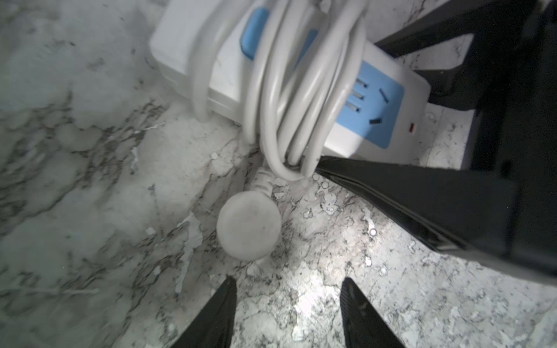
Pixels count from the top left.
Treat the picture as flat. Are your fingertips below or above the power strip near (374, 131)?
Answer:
below
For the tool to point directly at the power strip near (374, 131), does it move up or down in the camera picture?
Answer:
up
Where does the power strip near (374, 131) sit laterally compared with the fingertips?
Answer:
right by 4.4 cm
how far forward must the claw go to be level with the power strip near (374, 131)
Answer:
3.2 cm
